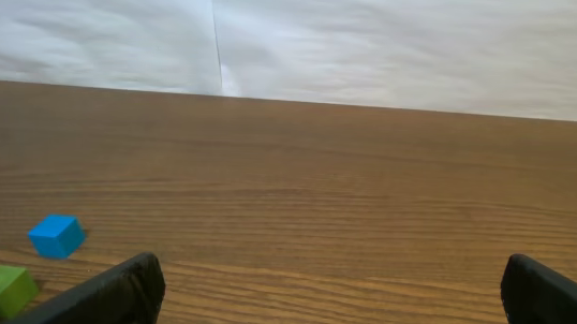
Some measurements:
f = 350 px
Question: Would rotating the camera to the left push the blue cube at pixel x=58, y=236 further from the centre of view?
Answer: No

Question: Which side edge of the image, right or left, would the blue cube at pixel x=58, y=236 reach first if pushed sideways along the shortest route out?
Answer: Left

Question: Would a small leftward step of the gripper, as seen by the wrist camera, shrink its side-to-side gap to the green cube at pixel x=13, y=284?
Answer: Yes

